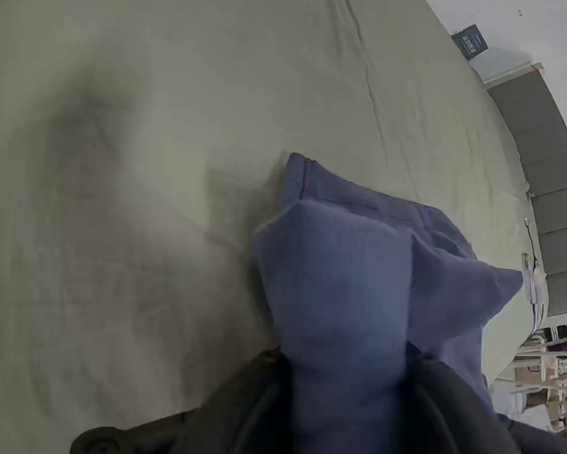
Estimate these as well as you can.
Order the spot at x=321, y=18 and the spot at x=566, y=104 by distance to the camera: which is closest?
The spot at x=321, y=18 is in front.

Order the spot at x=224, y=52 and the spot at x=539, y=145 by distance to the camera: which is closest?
The spot at x=224, y=52 is in front.

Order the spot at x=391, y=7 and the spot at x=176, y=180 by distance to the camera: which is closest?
The spot at x=176, y=180 is in front.

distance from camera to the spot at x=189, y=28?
11.4 cm from the camera.

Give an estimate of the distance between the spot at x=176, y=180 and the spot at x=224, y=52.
Estimated: 7.1 cm.

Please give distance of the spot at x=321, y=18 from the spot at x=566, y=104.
Somewhere around 195.1 cm.

